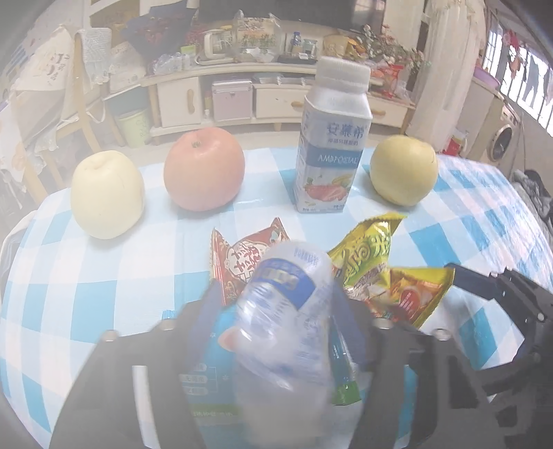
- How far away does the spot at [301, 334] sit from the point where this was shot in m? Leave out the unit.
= 0.087
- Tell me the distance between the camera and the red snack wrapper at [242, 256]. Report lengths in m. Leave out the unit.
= 0.135
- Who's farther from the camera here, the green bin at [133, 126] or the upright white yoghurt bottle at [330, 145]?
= green bin
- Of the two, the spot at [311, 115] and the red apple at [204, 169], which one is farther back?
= red apple at [204, 169]
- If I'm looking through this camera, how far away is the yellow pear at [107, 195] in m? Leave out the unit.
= 0.129
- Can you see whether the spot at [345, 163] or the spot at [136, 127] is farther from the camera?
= spot at [136, 127]
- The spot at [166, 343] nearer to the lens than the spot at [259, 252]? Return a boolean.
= True
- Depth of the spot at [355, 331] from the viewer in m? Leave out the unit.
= 0.076
